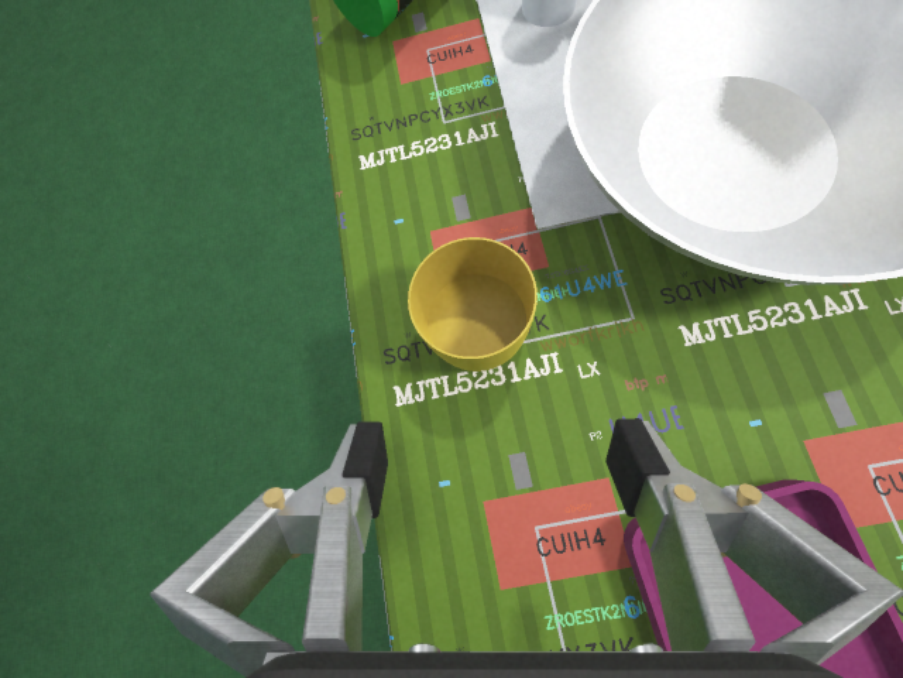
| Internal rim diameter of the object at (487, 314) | 0.059 m |
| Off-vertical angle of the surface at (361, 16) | 0 degrees |
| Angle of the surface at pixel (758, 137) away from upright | 90 degrees |
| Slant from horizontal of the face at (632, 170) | 34 degrees |
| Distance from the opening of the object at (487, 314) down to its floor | 0.038 m |
